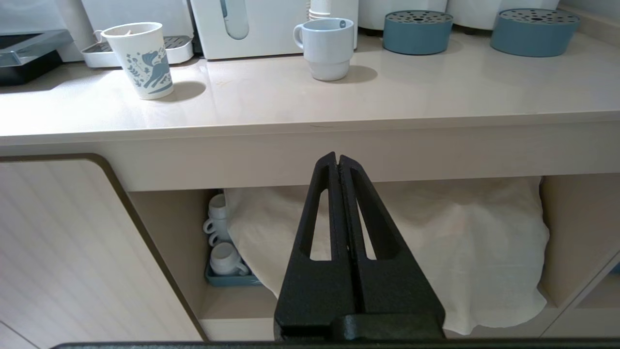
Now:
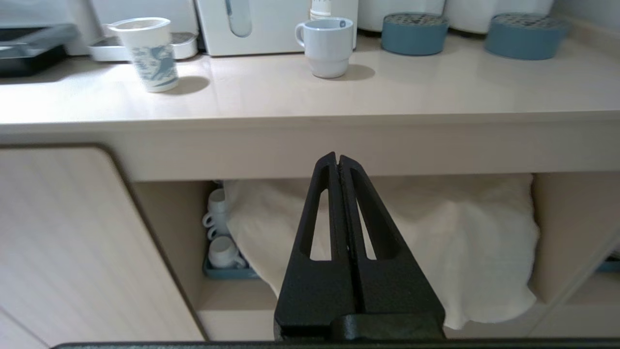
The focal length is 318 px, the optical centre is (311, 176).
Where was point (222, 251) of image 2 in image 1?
[224, 258]
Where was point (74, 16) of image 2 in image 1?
[66, 22]
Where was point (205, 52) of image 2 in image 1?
[201, 56]
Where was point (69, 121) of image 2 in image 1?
[60, 132]
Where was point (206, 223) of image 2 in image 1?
[207, 229]
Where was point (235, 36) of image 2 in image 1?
[231, 38]
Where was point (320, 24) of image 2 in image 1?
[319, 26]
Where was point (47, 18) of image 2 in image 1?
[40, 24]
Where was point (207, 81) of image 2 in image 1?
[204, 86]
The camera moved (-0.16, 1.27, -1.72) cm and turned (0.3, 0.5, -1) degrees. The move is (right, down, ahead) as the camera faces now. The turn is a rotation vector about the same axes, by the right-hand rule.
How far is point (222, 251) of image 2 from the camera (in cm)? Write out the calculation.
In image 1: (224, 258)
Lens distortion: small
Corrected for the turn = (224, 258) rotated by (-0.3, -0.5, 1) degrees = (219, 258)
Disparity in y = 258 - 251 = 7 px, too small to triangulate
Depth ≈ 75.2 cm
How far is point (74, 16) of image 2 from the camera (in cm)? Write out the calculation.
In image 1: (66, 22)
Lens distortion: small
Corrected for the turn = (66, 22) rotated by (-0.3, -0.5, 1) degrees = (65, 19)
Disparity in x = 65 - 74 = -9 px, too small to triangulate
Depth ≈ 57.7 cm
